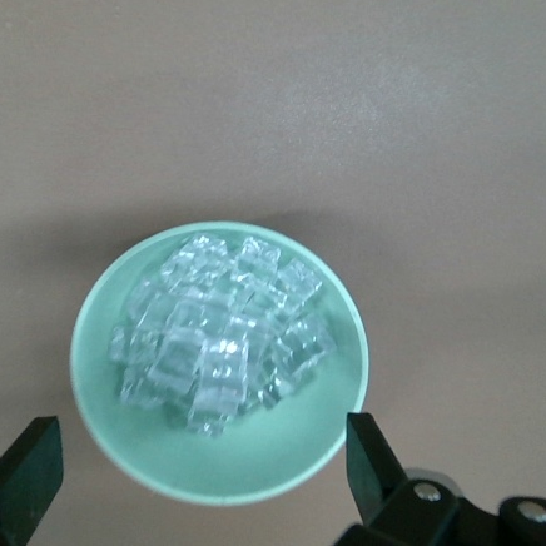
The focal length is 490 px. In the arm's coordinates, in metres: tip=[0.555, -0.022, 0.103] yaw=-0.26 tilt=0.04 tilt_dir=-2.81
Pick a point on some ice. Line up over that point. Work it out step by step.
Ice: pixel (216, 333)
Spot straight below the gripper: (220, 334)
Offset right in the image ≈ -0.002 m
Offset up in the image ≈ 0.000 m
Image right, in the arm's axes = (cos(yaw), sin(yaw)) = (cos(-0.26), sin(-0.26)) = (0.966, -0.257)
Image up, in the arm's axes = (-sin(yaw), cos(yaw)) = (0.257, 0.966)
Move = offset right × image right + offset up × image up = -0.002 × (0.966, -0.257) + 0.000 × (0.257, 0.966) = (-0.002, 0.001) m
New position = tip + move = (0.555, -0.022) + (-0.002, 0.001) = (0.553, -0.021) m
Length of the move = √((-0.002)² + 0.001²) = 0.002 m
Lined up before moving (within 0.02 m)? 0.002 < 0.02, so yes
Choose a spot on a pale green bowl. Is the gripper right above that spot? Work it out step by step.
Pale green bowl: pixel (208, 479)
Spot straight below the gripper: (220, 334)
Offset right in the image ≈ -0.006 m
Offset up in the image ≈ -0.069 m
Image right, in the arm's axes = (cos(yaw), sin(yaw)) = (cos(-0.26), sin(-0.26)) = (0.966, -0.257)
Image up, in the arm's axes = (-sin(yaw), cos(yaw)) = (0.257, 0.966)
Move = offset right × image right + offset up × image up = -0.006 × (0.966, -0.257) + (-0.069) × (0.257, 0.966) = (-0.024, -0.065) m
New position = tip + move = (0.555, -0.022) + (-0.024, -0.065) = (0.531, -0.087) m
Length of the move = √((-0.024)² + (-0.065)²) = 0.069 m
Lined up (within 0.02 m)? 0.069 ≥ 0.02, so no
